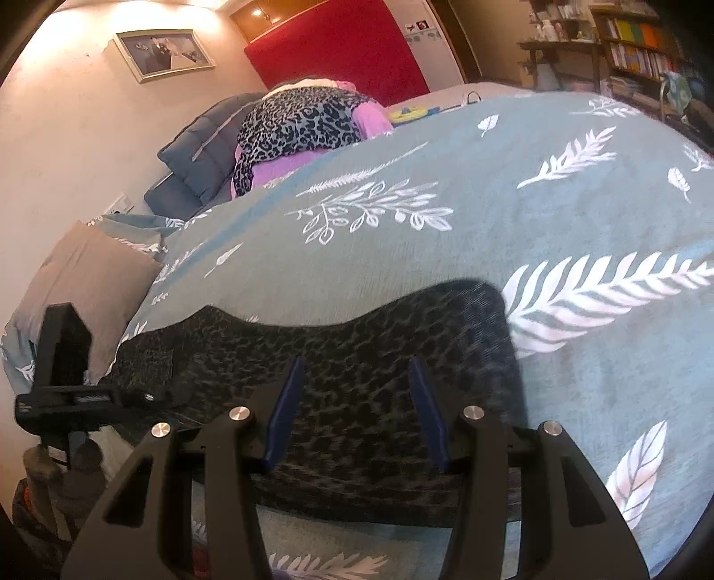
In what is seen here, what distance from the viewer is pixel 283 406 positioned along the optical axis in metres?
0.082

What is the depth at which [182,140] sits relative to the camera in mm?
1100

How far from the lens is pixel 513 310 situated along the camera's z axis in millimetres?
197

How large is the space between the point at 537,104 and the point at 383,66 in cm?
300.9

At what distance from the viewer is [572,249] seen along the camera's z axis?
201 mm

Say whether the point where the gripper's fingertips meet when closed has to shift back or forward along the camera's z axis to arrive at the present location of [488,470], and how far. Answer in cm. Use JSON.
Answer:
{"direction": "back", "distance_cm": 8.2}

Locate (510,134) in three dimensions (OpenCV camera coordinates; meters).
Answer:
(0.302, -0.305, 0.401)

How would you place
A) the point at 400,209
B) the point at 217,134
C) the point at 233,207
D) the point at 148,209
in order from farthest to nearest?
1. the point at 217,134
2. the point at 148,209
3. the point at 233,207
4. the point at 400,209

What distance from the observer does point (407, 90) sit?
8.586ft

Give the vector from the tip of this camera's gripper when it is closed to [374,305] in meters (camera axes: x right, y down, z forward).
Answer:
(0.019, -0.023, 0.145)

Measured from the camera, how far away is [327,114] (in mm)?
900

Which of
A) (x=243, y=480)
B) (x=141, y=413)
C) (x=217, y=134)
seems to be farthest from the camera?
(x=217, y=134)

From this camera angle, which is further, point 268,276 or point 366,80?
point 366,80

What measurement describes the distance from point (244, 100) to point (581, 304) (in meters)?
2.599

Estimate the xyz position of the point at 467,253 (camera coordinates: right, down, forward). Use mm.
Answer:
(119, -41, 268)

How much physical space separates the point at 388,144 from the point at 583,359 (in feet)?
1.933

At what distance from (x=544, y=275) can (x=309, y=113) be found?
104.4cm

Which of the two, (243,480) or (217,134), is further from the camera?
(217,134)

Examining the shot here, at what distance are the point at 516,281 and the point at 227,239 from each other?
2.002 ft

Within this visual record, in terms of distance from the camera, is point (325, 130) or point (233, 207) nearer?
point (233, 207)

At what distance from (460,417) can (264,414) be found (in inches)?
2.26

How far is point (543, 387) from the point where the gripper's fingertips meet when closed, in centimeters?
12.3

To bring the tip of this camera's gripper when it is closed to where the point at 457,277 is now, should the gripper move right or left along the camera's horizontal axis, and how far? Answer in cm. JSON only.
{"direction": "right", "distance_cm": 9.9}

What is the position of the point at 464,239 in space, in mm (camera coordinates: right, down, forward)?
(123, -59, 283)

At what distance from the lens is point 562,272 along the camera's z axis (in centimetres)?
19.3

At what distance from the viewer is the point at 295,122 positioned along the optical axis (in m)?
0.925

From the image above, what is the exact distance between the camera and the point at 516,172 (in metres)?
0.324
